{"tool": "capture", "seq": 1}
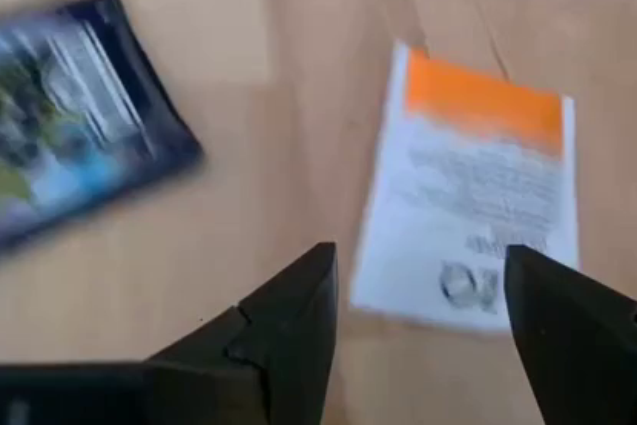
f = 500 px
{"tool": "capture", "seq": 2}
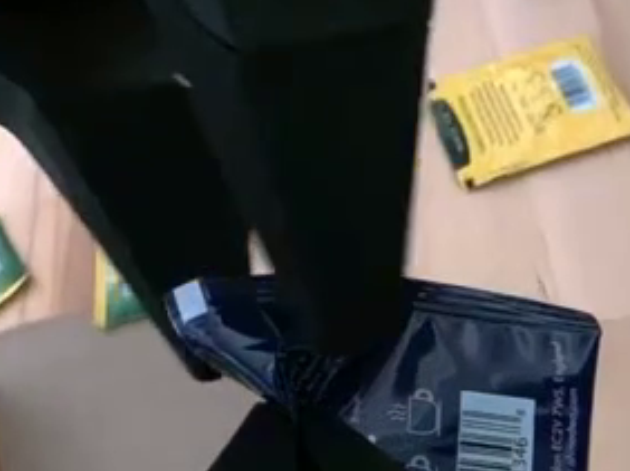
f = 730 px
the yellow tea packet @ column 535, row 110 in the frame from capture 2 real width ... 7.7 cm
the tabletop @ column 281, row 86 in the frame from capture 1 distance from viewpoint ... 15.3 cm
